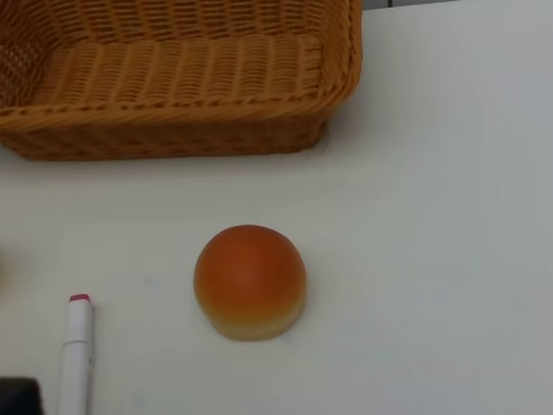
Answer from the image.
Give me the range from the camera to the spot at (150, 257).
Approximately 0.494 meters.
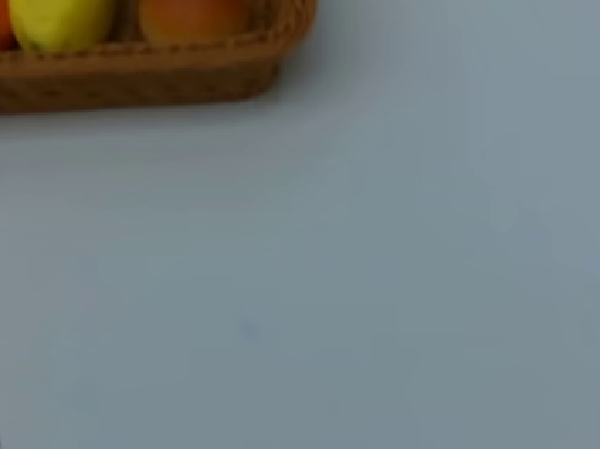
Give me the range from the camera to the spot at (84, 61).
Approximately 0.462 meters.
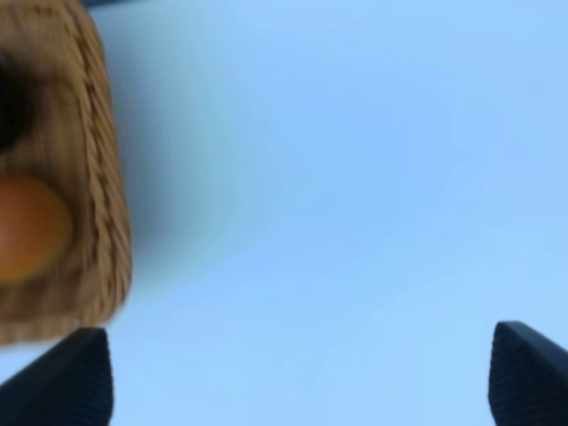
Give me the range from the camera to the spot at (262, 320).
Approximately 0.364 meters.
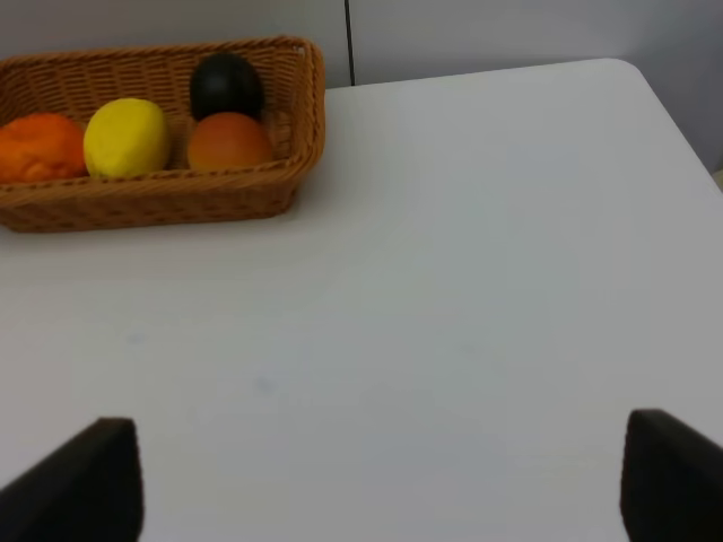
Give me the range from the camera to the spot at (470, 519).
Approximately 0.379 meters.
